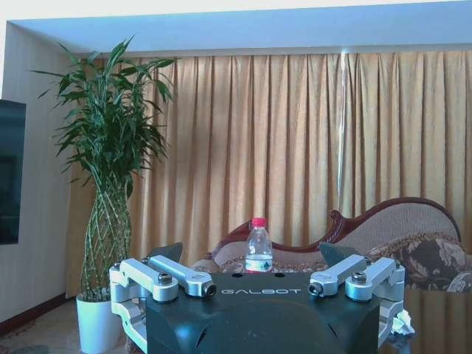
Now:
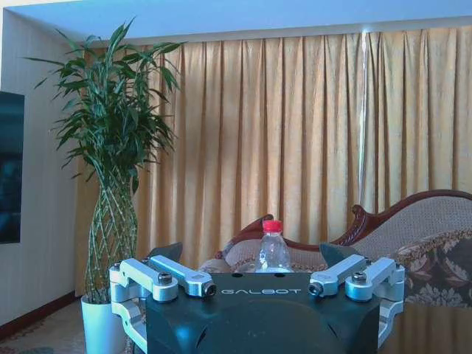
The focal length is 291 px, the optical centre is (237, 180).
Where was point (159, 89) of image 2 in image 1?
[153, 100]
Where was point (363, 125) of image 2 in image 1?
[342, 137]
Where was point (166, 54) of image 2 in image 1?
[160, 68]
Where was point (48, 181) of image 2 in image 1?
[43, 185]
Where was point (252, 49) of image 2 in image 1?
[241, 64]
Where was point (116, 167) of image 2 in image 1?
[112, 173]
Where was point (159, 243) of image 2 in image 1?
[150, 245]
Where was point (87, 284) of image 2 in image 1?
[82, 283]
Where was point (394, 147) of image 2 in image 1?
[369, 157]
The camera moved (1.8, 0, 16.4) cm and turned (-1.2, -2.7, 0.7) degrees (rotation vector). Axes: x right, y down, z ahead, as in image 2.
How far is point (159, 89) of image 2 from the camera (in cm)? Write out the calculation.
Same point in image 1: (153, 100)
Lens distortion: small
Without the rotation = (153, 100) rotated by (1.2, 2.7, -0.7) degrees = (166, 95)
Parallax in x = 166 - 159 = 7 px, too small to triangulate
Depth by eye ≈ 259.6 cm
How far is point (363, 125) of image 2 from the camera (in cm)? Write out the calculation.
Same point in image 1: (342, 137)
Lens distortion: small
Without the rotation = (342, 137) rotated by (1.2, 2.7, -0.7) degrees = (358, 129)
Parallax in x = 358 - 363 = -5 px, too small to triangulate
Depth by eye ≈ 234.0 cm
